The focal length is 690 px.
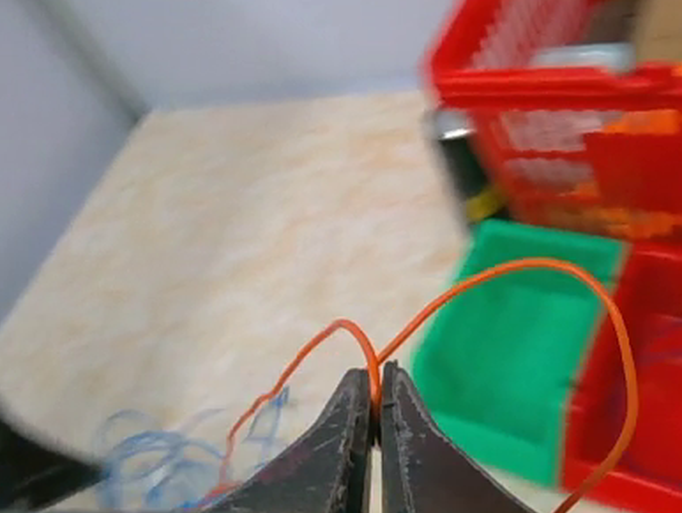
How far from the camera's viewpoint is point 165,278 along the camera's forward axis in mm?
816

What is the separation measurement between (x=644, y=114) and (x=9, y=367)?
2.436 feet

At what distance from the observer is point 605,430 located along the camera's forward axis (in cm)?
47.1

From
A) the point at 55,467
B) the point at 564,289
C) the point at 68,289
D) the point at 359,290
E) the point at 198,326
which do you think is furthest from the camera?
the point at 68,289

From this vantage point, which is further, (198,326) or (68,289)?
(68,289)

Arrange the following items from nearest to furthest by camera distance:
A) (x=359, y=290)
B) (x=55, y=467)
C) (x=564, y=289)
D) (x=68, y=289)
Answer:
(x=55, y=467) → (x=564, y=289) → (x=359, y=290) → (x=68, y=289)

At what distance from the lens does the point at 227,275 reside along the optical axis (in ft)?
2.543

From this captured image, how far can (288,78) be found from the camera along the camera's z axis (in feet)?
3.078

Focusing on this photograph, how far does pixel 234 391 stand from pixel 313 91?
443 millimetres

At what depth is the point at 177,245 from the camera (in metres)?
0.845

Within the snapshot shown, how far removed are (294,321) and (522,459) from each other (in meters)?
0.291

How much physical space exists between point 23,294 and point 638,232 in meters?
0.753

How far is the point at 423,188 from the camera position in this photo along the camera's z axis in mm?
737

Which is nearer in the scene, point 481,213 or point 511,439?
point 511,439

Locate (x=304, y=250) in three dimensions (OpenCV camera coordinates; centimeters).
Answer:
(-3.8, -0.6, 75.0)

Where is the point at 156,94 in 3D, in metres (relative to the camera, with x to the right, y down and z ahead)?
(-0.274, -0.240, 1.067)

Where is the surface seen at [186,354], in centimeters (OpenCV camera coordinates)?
(-15.8, 10.2, 72.4)

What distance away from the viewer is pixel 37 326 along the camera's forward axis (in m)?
0.857

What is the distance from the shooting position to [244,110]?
3.195ft

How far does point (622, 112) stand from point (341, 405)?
13.59 inches

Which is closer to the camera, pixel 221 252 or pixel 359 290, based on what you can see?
pixel 359 290

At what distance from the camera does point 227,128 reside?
3.160 feet

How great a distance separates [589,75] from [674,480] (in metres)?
0.279
